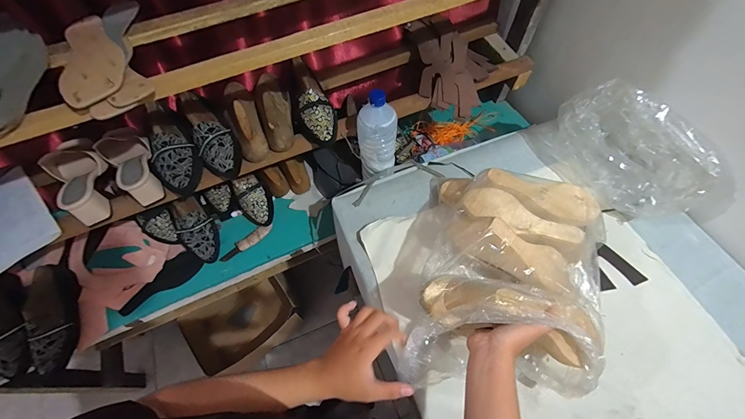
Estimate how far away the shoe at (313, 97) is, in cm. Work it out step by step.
Edges: (292, 59), (331, 144)
Actual size across the line of sight ≈ 21.2 cm
Size in the image = √((331 - 292)² + (144 - 59)²) = 94 px
Focal length ≈ 320 px
Depth = focal length × actual size / size in the image = 320 × 21.2 / 94 = 72.2 cm
